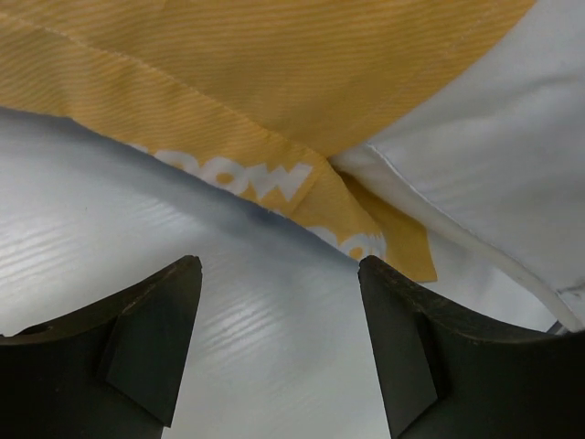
The left-right offset of the white fabric at pixel [96, 215] with respect to the end effector is 9.5 cm to the left.
Measured from the fingertips, the yellow cloth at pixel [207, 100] is 7.5 cm away.
